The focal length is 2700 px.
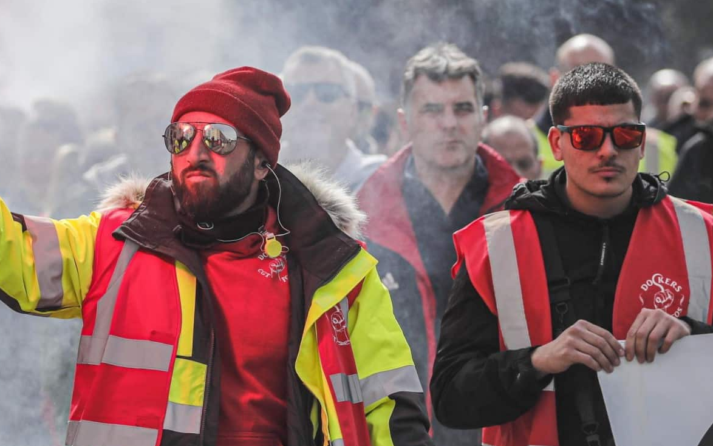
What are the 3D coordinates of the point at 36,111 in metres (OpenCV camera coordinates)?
(-1.80, -0.63, 15.17)

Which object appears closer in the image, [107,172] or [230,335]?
[230,335]

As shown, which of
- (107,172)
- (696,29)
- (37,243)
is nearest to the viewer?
(37,243)

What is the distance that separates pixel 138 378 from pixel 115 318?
186 mm

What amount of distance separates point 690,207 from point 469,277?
0.67 metres

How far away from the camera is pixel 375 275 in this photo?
718cm

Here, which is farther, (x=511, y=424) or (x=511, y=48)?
(x=511, y=48)

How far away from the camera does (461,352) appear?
758cm

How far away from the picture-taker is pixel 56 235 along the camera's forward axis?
6.70 m

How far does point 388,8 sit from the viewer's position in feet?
48.7

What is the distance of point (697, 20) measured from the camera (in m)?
56.6

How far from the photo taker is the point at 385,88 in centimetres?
1612

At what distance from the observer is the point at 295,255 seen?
6.96m

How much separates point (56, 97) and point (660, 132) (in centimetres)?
357

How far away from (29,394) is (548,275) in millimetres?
4139

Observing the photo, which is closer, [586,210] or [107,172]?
[586,210]

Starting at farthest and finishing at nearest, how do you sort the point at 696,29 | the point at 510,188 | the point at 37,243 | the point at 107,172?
the point at 696,29 → the point at 107,172 → the point at 510,188 → the point at 37,243

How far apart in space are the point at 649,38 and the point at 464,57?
23.8 ft

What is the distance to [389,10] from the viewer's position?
1485 cm

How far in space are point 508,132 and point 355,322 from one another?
6047 millimetres

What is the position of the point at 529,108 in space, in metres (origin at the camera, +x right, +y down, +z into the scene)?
(0.94, -0.62, 14.67)

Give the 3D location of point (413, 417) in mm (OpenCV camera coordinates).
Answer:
(146, 493, 6870)

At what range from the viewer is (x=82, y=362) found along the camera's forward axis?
6.64 meters
